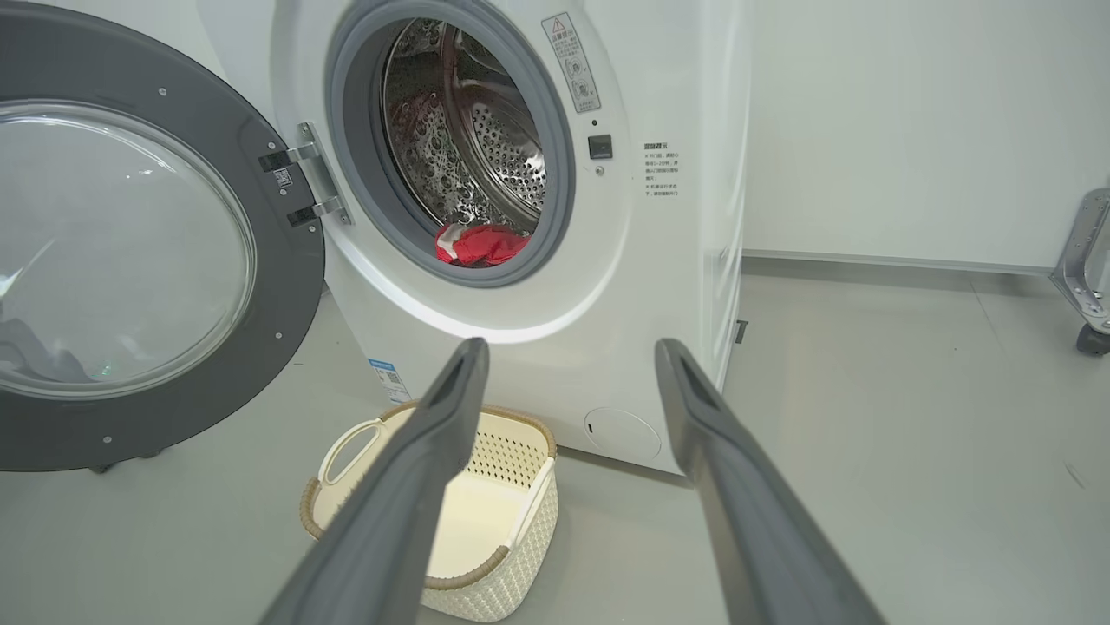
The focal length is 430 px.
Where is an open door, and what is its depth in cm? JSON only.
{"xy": [286, 286], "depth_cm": 51.7}
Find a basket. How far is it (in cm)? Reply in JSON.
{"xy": [512, 539], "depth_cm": 39.1}
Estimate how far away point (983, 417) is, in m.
0.572
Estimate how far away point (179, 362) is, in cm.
44.4
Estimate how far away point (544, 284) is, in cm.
49.0
